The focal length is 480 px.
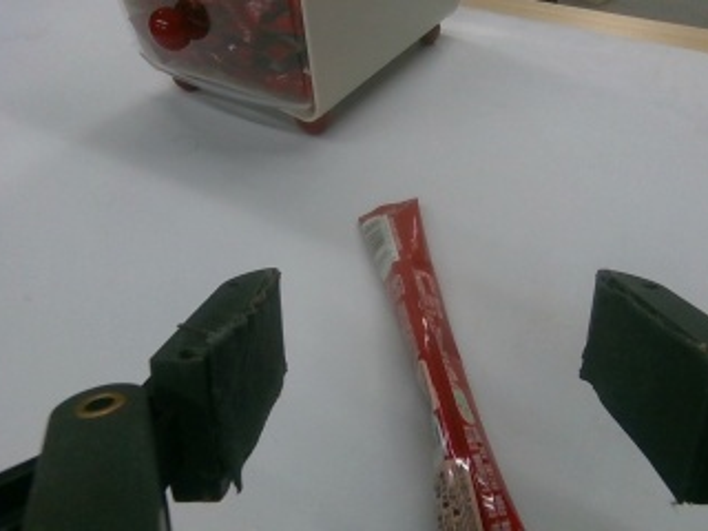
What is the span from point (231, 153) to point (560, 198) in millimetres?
162

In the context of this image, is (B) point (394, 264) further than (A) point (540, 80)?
No

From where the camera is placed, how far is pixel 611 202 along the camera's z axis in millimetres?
206

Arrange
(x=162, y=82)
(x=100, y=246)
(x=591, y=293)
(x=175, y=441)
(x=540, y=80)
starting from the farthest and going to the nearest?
1. (x=162, y=82)
2. (x=540, y=80)
3. (x=100, y=246)
4. (x=591, y=293)
5. (x=175, y=441)

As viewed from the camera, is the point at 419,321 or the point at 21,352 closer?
the point at 419,321

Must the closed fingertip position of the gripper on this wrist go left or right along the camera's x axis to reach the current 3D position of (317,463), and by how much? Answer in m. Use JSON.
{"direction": "left", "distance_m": 0.028}

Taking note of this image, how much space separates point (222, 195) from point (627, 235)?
17.9cm

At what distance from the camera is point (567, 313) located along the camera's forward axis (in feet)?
0.556

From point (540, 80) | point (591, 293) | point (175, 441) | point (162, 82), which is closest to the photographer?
point (175, 441)

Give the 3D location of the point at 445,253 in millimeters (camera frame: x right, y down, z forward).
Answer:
(38, -5, 193)

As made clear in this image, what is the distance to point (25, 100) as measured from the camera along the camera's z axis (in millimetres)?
299

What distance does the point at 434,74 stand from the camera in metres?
0.289

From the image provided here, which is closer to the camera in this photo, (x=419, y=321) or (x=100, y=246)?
(x=419, y=321)

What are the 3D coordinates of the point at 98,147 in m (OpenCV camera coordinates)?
(-0.132, -0.062, 0.260)

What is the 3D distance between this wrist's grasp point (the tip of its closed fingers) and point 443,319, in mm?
50

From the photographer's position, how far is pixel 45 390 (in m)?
0.166

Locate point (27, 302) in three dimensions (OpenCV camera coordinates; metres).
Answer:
(-0.124, 0.014, 0.192)

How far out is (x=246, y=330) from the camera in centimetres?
8.0

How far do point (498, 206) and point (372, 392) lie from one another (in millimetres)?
103

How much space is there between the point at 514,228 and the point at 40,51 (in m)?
0.341

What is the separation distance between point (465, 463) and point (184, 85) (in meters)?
0.266

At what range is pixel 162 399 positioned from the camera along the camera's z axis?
6.9cm

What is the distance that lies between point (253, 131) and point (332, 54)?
0.065 meters

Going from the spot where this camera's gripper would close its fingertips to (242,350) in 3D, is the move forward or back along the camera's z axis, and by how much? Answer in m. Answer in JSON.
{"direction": "back", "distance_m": 0.033}

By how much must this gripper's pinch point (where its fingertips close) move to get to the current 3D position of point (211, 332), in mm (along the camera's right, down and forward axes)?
(-39, 4, -37)

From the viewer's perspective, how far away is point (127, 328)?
0.180 metres

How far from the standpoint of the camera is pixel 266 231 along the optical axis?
209 millimetres
